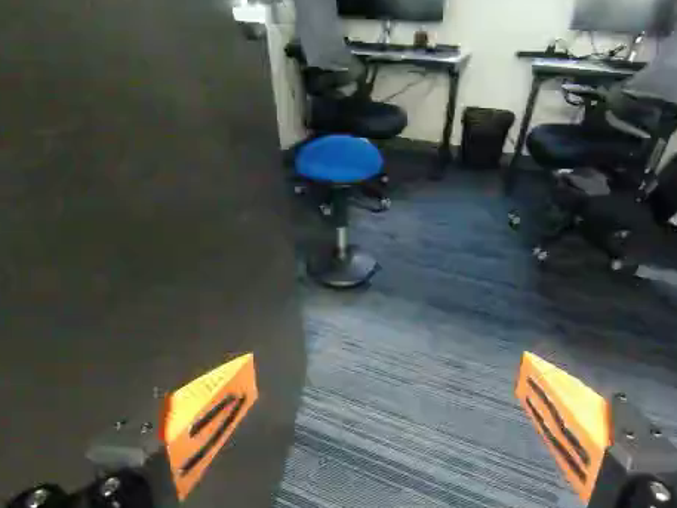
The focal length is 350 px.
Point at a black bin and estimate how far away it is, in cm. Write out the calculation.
Location: (486, 135)
Opposite edges: (461, 137), (504, 140)
Span in the image = √((504 − 461)² + (140 − 137)²) = 43 px
True span ≈ 31.0 cm
Distance from the camera = focal length × true span / span in the image = 350 × 31.0 / 43 = 252.3 cm
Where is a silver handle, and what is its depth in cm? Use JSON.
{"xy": [254, 11], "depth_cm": 53.0}
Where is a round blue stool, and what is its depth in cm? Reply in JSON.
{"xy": [339, 162], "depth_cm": 124.1}
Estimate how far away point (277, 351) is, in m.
0.870
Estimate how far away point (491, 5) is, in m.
2.270
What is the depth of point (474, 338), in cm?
133.6
